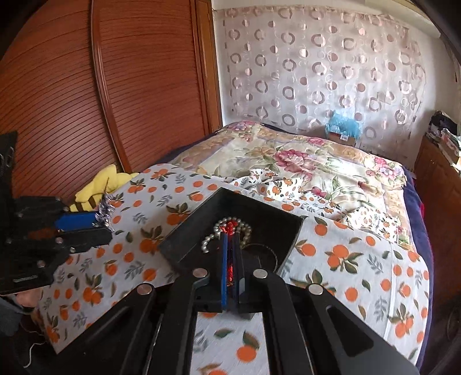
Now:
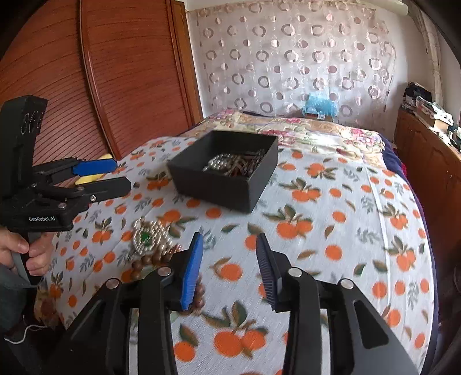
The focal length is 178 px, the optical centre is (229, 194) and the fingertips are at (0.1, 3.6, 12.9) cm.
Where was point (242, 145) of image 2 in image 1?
[254, 209]
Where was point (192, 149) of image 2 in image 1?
[192, 217]
